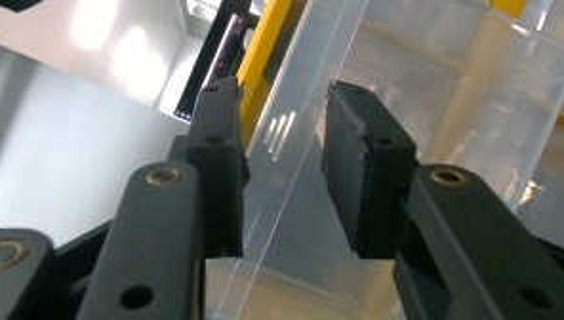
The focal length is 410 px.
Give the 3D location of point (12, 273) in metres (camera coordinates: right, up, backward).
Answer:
(-0.038, -0.016, -0.056)

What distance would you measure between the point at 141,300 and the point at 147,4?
3.28m

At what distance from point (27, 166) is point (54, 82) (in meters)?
0.32

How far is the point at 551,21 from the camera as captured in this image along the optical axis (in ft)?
0.62

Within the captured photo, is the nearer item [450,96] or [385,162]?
[385,162]

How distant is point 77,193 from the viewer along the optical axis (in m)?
1.44

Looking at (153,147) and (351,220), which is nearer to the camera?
(351,220)

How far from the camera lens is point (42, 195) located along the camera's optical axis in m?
1.42

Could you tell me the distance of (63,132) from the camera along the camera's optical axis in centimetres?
145.5

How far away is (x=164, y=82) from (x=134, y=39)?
39.7 cm

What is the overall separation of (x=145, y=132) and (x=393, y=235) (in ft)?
4.95

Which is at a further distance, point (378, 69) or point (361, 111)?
point (378, 69)

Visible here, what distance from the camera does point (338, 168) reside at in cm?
10.8

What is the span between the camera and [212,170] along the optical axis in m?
0.09

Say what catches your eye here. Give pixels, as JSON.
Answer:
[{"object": "clear plastic drawer", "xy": [427, 86]}]

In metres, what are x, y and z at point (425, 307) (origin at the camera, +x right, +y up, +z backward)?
(0.025, -0.026, -0.075)

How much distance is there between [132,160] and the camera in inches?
58.17

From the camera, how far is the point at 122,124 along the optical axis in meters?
1.49
